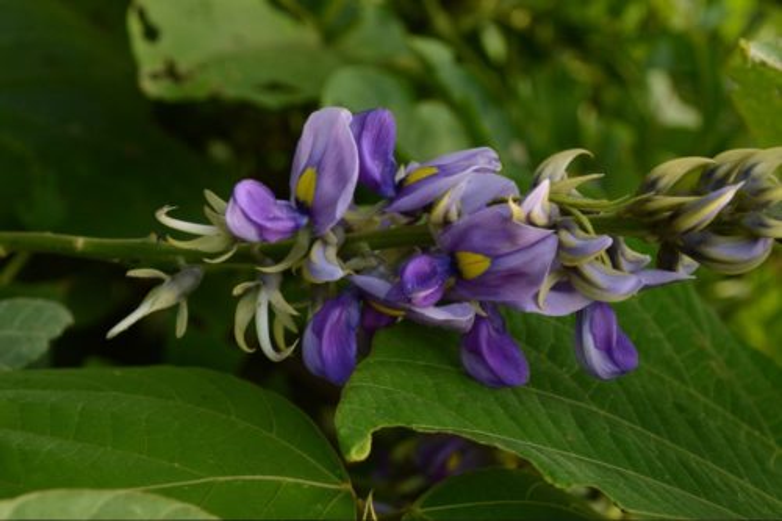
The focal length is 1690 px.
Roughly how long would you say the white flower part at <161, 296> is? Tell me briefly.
About 1.6 cm, I think.

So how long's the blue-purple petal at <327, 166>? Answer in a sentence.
It's 1.8 cm long.

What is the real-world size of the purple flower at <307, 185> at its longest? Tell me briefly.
close to 2.1 cm

